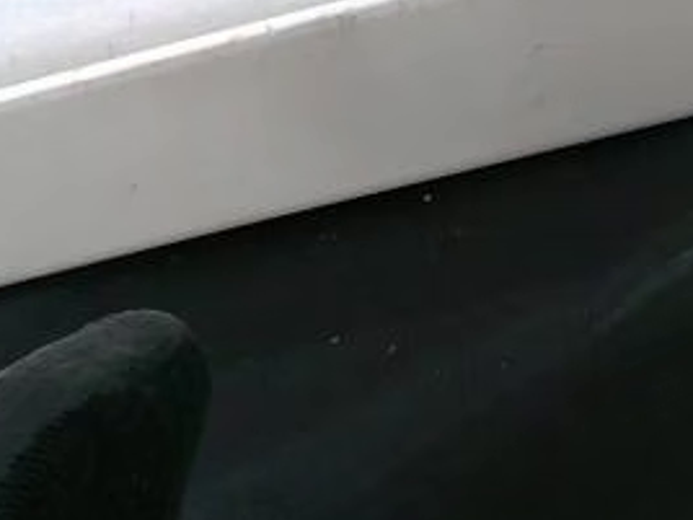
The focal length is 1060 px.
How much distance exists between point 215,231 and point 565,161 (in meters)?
0.060

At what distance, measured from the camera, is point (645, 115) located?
169mm

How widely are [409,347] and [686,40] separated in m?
0.064

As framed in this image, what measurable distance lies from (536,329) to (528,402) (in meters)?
0.011

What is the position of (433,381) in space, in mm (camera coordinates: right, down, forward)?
(13, 18, 158)

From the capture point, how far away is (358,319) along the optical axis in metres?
0.167

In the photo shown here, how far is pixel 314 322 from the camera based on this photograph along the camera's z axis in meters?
0.168

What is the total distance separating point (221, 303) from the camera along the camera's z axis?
174 mm

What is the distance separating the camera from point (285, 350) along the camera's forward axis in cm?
16.6

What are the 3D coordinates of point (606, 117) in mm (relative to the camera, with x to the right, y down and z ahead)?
(43, -23, 169)

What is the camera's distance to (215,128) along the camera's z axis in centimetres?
16.8

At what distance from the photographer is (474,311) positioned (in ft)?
0.536

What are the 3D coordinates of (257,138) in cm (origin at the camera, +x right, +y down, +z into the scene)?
(-1.4, -1.9, 16.9)

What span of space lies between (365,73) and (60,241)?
5.8cm

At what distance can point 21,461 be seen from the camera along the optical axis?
7.3 cm

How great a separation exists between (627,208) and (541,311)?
0.024 m

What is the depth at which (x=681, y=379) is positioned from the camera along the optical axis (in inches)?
6.22

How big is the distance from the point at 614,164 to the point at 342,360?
0.184ft
